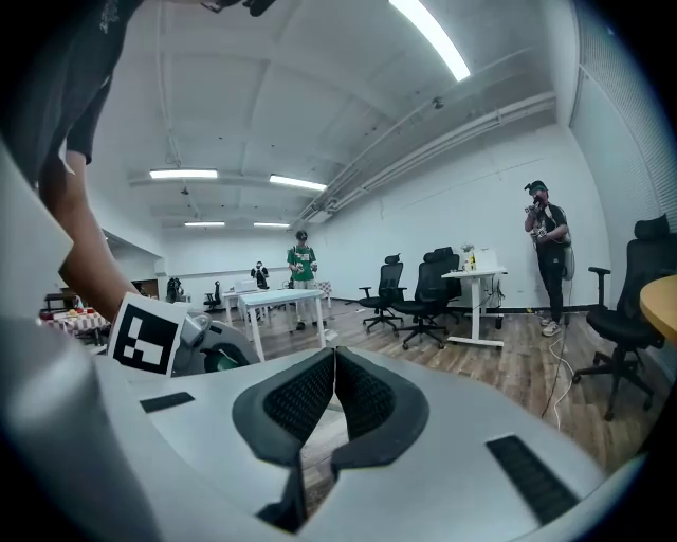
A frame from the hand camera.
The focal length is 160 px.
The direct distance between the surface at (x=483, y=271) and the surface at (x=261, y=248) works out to 6.2 metres.
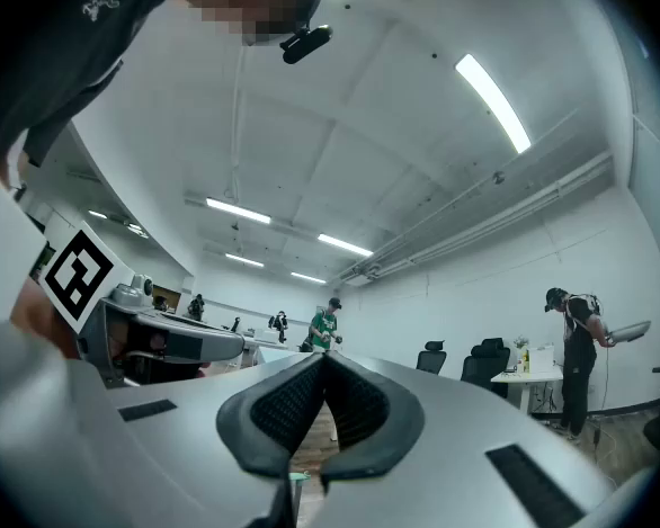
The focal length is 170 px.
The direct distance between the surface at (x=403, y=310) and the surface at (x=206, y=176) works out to 5.3 metres.
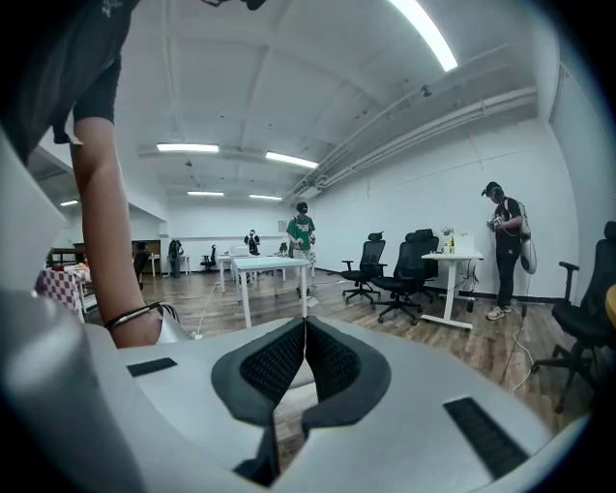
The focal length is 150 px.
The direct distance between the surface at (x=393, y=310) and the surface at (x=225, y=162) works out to 5.2 metres.
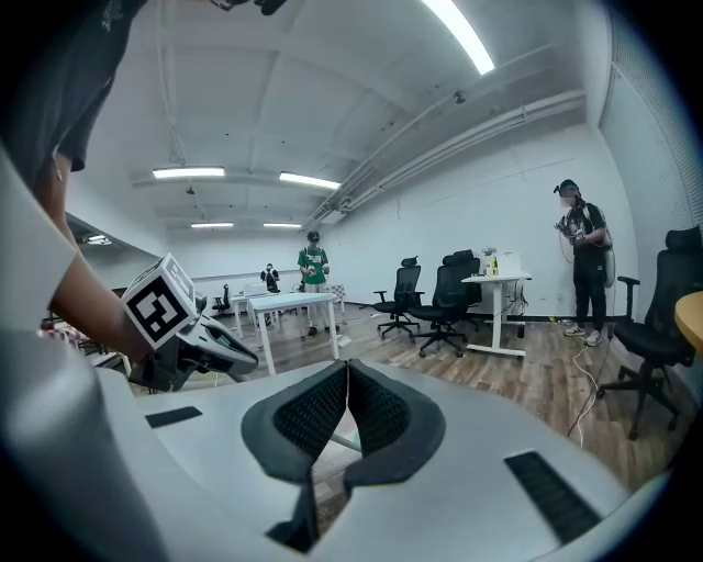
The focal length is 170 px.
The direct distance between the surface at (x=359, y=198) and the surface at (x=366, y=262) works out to 1.7 metres.
